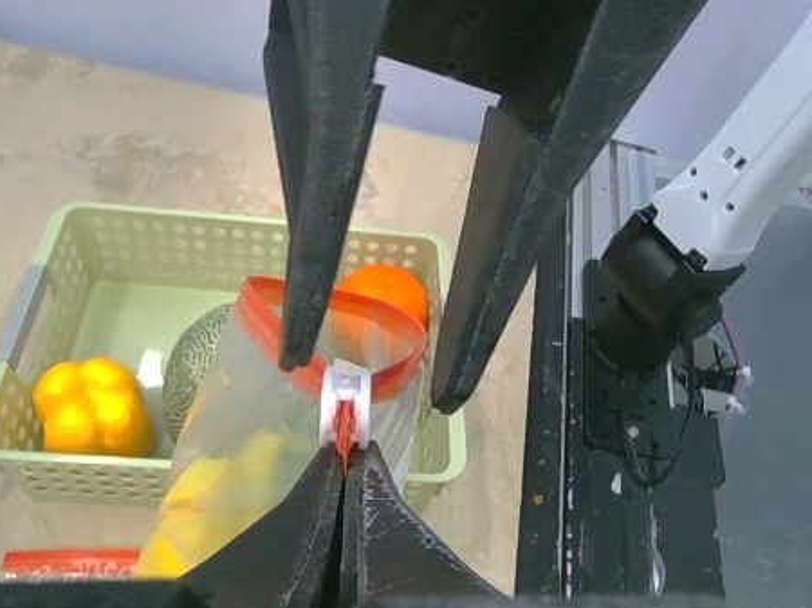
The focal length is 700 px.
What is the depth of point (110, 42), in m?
0.79
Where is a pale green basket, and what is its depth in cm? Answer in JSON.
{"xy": [119, 276], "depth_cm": 58.0}
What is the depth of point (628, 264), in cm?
50.1
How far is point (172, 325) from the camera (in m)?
0.56
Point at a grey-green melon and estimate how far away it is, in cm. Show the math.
Pixel: (188, 363)
Edges: (164, 420), (210, 310)
Span in the image = sqrt((210 - 164)^2 + (420 - 310)^2) = 119 px
Real span: about 7.5 cm
Distance from the camera = focal length * real span / span in the image = 700 * 7.5 / 119 = 44.1 cm
